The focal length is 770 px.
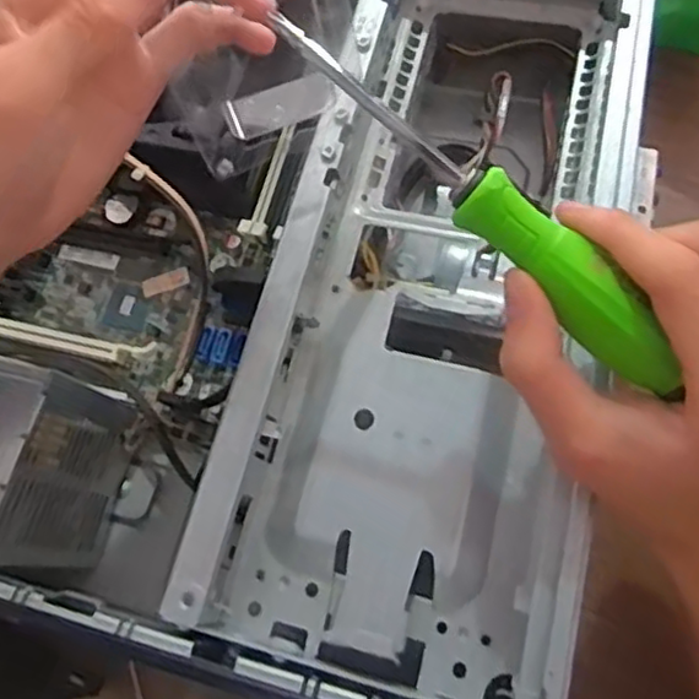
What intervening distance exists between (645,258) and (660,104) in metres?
0.257

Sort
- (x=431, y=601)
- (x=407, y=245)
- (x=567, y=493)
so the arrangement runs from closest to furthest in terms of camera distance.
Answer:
(x=567, y=493)
(x=431, y=601)
(x=407, y=245)

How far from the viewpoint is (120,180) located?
0.433 meters

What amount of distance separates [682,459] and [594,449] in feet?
0.082

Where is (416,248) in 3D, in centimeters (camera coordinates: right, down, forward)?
(3.6, -5.5, 41.3)

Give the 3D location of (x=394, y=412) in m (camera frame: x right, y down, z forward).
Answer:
(0.018, 0.024, 0.315)

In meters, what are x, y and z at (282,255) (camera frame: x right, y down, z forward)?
(-0.028, -0.040, 0.322)

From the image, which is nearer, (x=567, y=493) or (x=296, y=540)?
(x=567, y=493)

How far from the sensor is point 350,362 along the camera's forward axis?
0.324 m

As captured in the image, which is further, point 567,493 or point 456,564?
point 456,564

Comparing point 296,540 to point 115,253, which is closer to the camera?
point 296,540

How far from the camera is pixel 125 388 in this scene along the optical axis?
40.7 centimetres

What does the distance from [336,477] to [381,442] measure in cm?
2.2

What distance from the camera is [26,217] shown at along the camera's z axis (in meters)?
0.251

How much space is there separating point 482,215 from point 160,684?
107.7 centimetres

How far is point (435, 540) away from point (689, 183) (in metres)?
0.245

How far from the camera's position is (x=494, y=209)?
23.5cm

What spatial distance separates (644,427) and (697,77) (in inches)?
11.56

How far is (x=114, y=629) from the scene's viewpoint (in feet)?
0.963

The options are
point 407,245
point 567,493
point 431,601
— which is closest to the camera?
point 567,493

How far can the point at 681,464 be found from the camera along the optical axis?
23.3 cm

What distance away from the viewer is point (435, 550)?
300mm

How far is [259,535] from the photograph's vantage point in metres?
0.322
